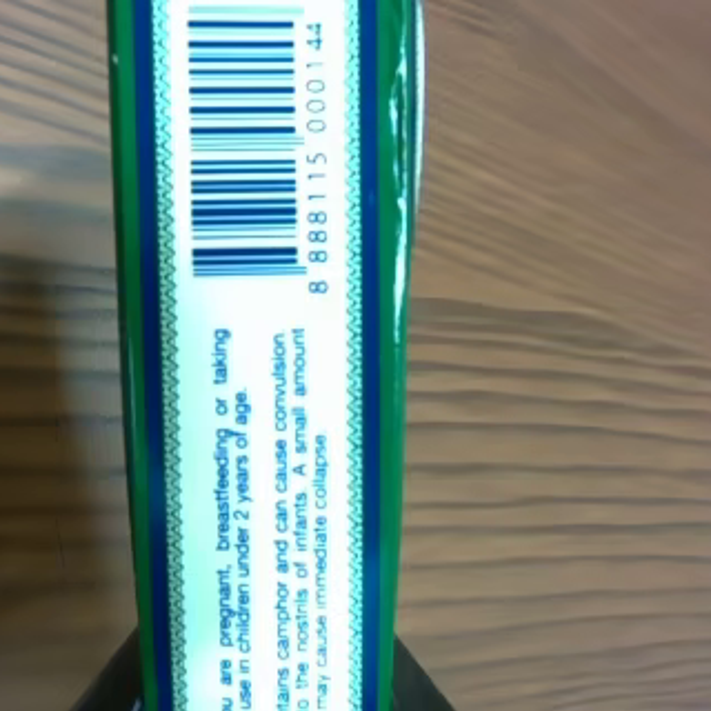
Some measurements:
> Which side of the image, right or left, is farther from the black barcode?
Right.
> Compared with the right side of the image, does the left side show more or less of the black barcode?
More.
